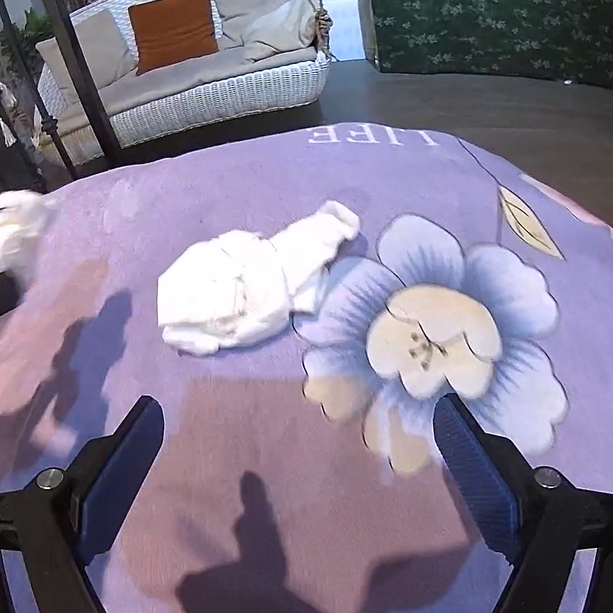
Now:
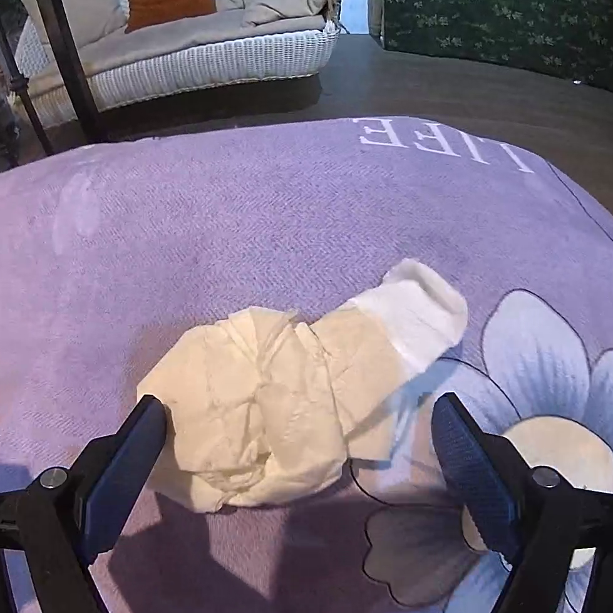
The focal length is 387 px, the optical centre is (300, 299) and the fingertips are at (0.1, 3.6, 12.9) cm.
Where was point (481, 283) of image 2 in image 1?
[379, 211]
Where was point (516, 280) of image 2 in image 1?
[405, 208]
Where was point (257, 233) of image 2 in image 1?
[237, 200]
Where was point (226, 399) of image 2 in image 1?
[220, 276]
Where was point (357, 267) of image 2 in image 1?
[297, 210]
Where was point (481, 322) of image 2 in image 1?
[377, 233]
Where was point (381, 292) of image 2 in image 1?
[309, 220]
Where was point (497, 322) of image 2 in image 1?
[389, 233]
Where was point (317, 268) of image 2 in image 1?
[273, 214]
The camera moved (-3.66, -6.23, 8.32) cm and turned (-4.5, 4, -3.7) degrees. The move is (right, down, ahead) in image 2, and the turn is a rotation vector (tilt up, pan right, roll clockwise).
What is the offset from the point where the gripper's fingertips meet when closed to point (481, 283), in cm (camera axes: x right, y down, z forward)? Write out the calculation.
Match in image 1: (379, 211)
Lens distortion: too large to triangulate
Depth by eye ~ 14.5 cm
Right of the camera ~ 7.4 cm
Down from the camera ~ -0.7 cm
Offset = (right, down, depth) - fingertips = (7.4, -0.7, 14.5) - (0.1, 3.6, 12.9) = (7.3, -4.3, 1.6) cm
Is that point where the fingertips would close? no
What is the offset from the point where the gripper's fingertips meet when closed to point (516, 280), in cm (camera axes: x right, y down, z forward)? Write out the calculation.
Match in image 1: (405, 208)
Lens distortion: too large to triangulate
Depth by eye ~ 14.4 cm
Right of the camera ~ 9.1 cm
Down from the camera ~ -0.8 cm
Offset = (right, down, depth) - fingertips = (9.1, -0.8, 14.4) - (0.1, 3.6, 12.9) = (9.0, -4.4, 1.5) cm
Is that point where the fingertips would close? no
